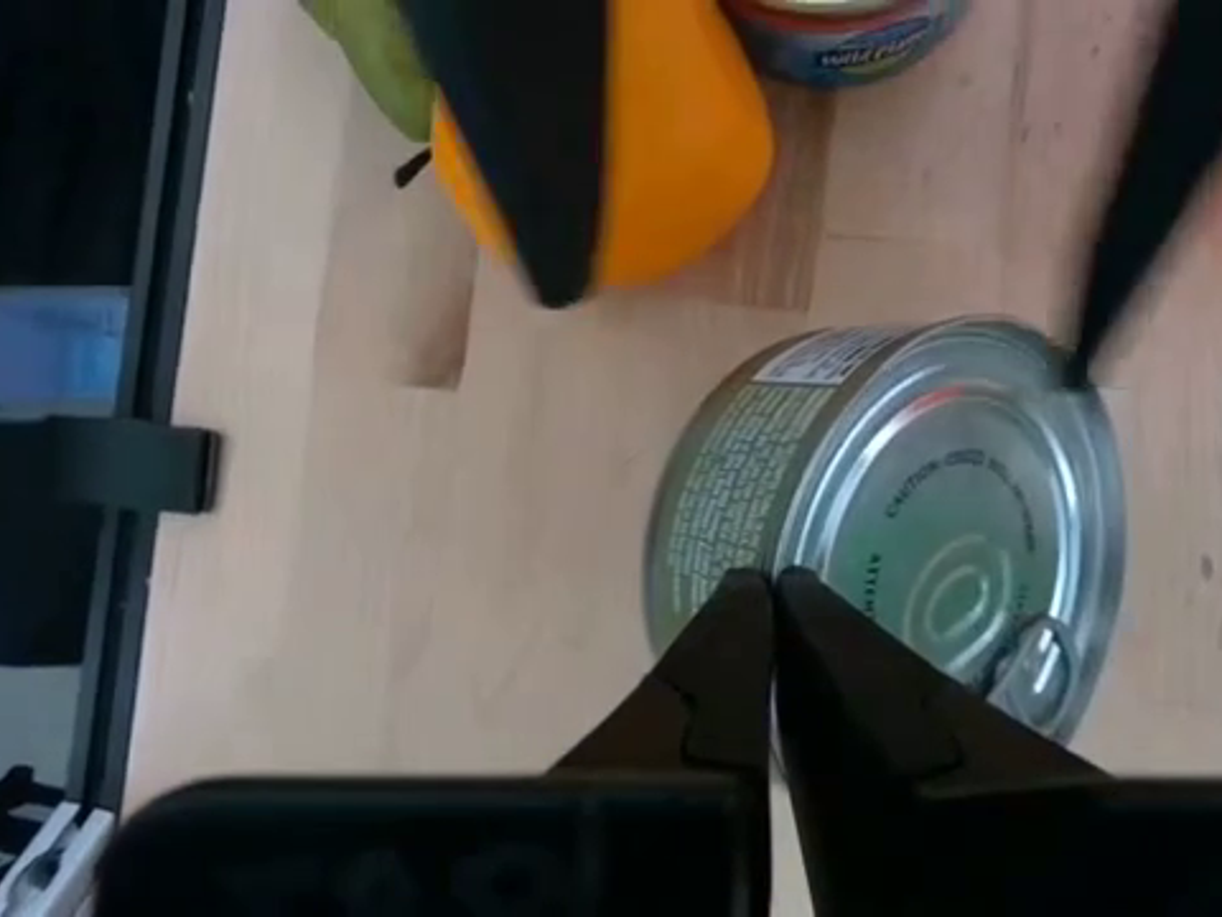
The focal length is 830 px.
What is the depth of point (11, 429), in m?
0.44
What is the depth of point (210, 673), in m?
0.24
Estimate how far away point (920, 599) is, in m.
0.12
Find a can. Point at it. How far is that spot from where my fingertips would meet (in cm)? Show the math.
Where the fingertips would meet: at (762, 603), depth: about 10.9 cm
Can: at (892, 459), depth: about 11.0 cm
Forward = object depth - fingertip depth = 11.0 - 10.9 = 0.1 cm
Right of the fingertips: about 1.8 cm
Down from the fingertips: about -1.9 cm
Distance = sqrt(forward^2 + right^2 + down^2) = sqrt(0.1^2 + 1.8^2 + (-1.9)^2) = 2.6 cm
